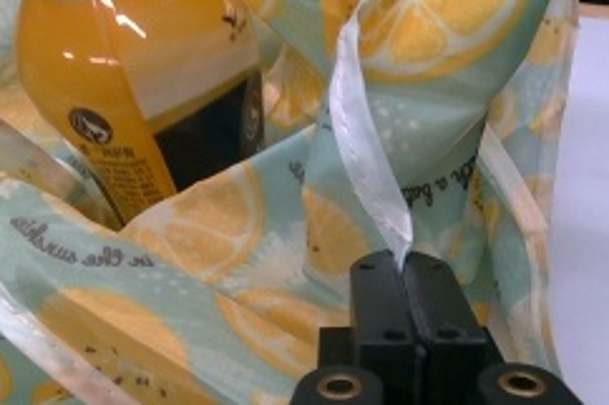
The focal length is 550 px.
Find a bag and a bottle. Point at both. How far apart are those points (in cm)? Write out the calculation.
Bag: at (54, 350), depth ≈ 11.2 cm
Bottle: at (137, 41), depth ≈ 12.0 cm
Offset in the image plane ≈ 6.8 cm
Depth offset = 12.0 - 11.2 = 0.8 cm
Distance = sqrt(offset in the image plane^2 + depth offset^2) = sqrt(6.8^2 + 0.8^2) = 6.8 cm
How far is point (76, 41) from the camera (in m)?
0.119
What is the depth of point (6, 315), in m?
0.110
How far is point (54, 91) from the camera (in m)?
0.123
